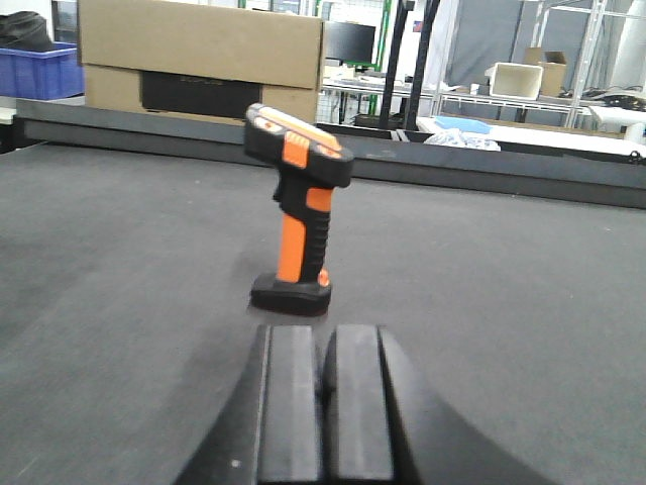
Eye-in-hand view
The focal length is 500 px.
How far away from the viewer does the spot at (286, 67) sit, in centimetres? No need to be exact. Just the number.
101
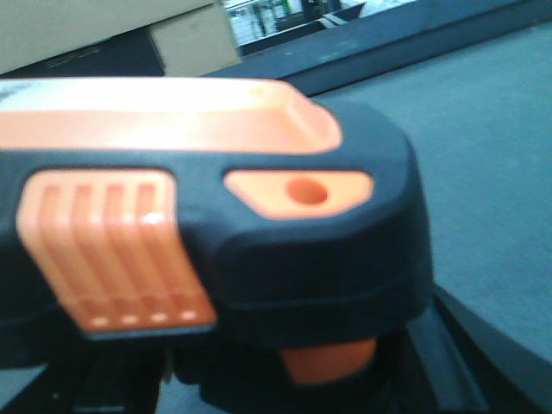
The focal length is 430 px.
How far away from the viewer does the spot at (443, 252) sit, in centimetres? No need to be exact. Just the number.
29
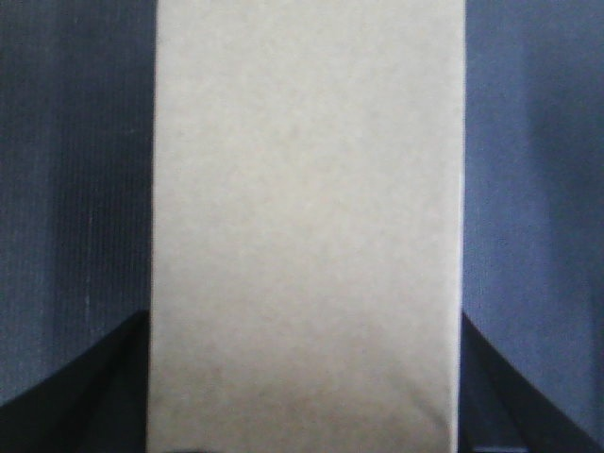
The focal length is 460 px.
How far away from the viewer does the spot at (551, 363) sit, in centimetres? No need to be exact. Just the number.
32
